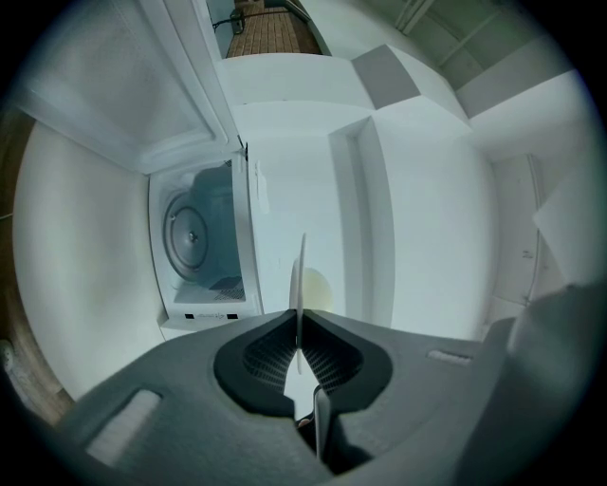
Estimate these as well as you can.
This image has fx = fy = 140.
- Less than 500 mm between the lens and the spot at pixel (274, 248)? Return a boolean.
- false
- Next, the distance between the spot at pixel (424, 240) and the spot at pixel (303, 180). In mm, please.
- Estimated: 609 mm.
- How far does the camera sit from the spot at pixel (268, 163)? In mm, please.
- Its depth is about 585 mm.
